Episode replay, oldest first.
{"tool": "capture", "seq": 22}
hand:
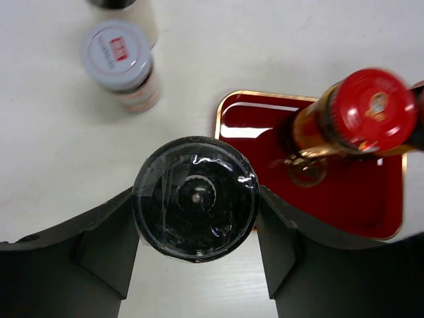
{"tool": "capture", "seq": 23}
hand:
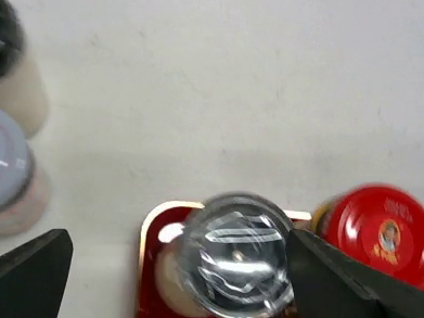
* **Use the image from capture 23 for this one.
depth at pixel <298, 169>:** 379 millimeters
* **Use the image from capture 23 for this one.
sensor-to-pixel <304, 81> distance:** 413 millimeters
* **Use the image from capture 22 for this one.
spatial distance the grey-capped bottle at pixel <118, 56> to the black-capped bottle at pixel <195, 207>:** 173 millimeters
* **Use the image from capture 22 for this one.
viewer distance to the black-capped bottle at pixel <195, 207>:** 124 millimeters
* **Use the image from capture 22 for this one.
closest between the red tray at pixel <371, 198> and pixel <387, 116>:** Pixel <387, 116>
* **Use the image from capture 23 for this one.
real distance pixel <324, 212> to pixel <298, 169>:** 154 millimeters
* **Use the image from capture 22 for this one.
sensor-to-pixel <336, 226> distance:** 325 millimeters
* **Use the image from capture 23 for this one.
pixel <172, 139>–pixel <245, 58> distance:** 111 millimeters
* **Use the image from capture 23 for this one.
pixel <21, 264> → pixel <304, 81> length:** 351 millimeters
